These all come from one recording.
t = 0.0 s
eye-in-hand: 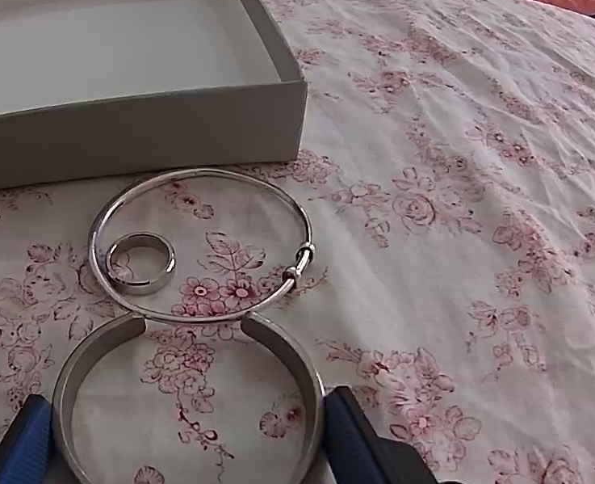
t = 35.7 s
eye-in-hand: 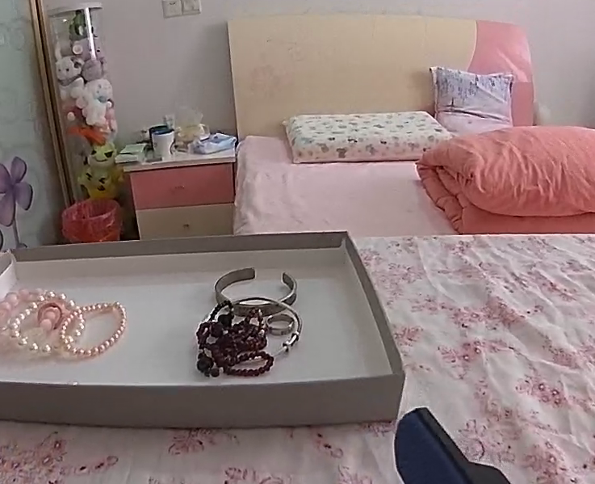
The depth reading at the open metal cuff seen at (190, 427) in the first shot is 11.6 centimeters.
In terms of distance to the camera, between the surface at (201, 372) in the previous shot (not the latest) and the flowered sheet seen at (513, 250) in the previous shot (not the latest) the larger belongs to the flowered sheet seen at (513, 250) in the previous shot (not the latest).
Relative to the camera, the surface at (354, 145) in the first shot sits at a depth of 20.4 centimeters.
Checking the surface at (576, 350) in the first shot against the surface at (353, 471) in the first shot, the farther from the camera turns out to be the surface at (576, 350) in the first shot.
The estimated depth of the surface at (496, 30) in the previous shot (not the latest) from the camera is 34.1 centimeters.
